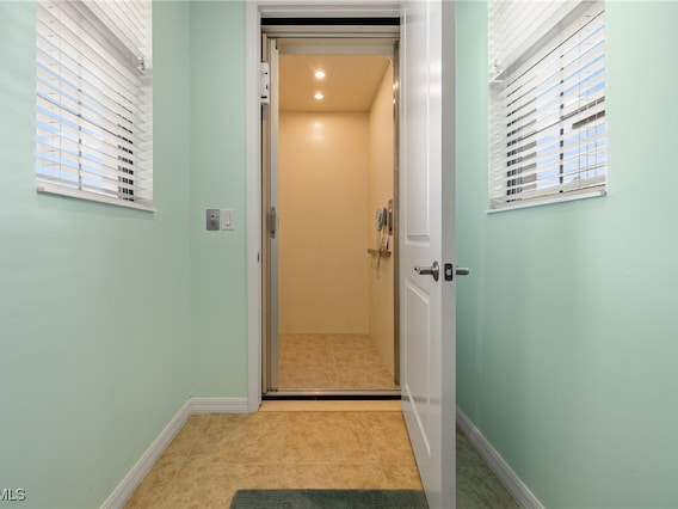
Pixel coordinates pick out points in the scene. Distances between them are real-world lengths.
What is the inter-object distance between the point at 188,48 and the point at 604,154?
1928mm

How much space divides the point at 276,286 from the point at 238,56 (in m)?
1.30

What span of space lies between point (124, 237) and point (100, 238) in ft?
0.44

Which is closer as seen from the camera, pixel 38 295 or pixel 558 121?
pixel 38 295

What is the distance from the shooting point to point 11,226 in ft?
2.49

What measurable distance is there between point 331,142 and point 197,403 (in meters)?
2.72

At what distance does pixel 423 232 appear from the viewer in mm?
1282

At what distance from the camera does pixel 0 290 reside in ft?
2.40

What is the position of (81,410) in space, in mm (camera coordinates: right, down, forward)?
(-782, 473, 995)

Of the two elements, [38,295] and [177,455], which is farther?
[177,455]

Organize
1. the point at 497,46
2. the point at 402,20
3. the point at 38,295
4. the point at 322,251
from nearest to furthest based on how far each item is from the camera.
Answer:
the point at 38,295
the point at 497,46
the point at 402,20
the point at 322,251

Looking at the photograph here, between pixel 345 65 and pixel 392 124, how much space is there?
25.8 inches

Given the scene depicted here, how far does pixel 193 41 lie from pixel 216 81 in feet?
0.81

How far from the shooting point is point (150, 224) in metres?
1.41

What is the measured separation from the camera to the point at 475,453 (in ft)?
5.06

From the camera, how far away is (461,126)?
1720 millimetres

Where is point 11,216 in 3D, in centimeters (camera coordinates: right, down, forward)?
(-76, -9, 76)

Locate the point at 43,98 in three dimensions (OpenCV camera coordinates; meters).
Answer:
(-0.80, -0.42, 0.88)

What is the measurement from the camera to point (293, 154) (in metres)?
3.53

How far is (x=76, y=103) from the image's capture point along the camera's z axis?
102 cm

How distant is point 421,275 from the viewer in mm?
1266

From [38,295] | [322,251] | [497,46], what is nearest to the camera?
[38,295]

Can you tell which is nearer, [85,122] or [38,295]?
[38,295]
